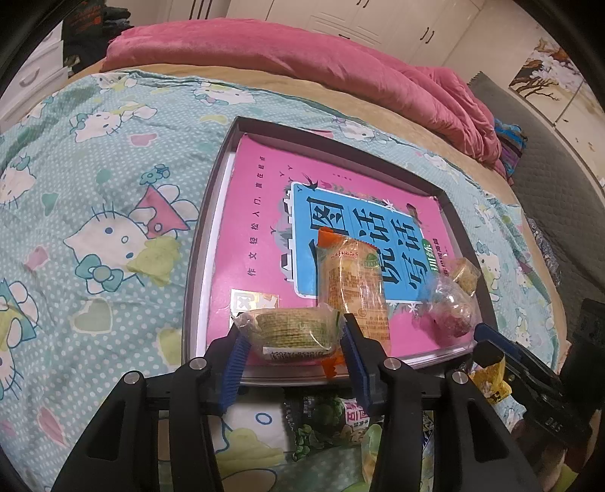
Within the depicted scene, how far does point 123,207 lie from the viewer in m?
0.147

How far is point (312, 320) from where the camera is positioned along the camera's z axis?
0.343 ft

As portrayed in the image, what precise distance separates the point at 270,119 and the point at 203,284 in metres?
0.243

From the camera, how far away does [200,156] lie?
194 mm

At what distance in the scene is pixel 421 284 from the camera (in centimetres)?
21.2

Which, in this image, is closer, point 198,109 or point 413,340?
point 413,340

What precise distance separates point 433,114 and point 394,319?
732 millimetres

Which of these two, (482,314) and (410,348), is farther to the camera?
(482,314)

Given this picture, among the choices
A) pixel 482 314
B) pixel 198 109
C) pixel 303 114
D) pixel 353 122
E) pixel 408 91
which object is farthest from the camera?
pixel 408 91

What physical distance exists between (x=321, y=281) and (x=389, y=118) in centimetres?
49.3

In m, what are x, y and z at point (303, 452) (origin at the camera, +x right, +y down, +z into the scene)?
(0.003, 0.113, 0.102)

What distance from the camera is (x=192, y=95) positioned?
0.248 metres

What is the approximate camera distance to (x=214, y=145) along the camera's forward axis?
8.22 inches

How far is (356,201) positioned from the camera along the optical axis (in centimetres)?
23.7

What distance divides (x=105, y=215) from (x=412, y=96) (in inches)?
29.97

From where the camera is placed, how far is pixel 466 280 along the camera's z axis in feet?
0.642

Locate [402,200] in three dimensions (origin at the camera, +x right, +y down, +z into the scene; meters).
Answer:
(0.136, -0.076, 0.276)

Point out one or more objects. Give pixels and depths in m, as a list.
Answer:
- green wrapped cake [293,331]: 0.099 m
- orange biscuit pack [354,288]: 0.150 m
- tray [197,265]: 0.127 m
- pink book [261,212]: 0.185 m
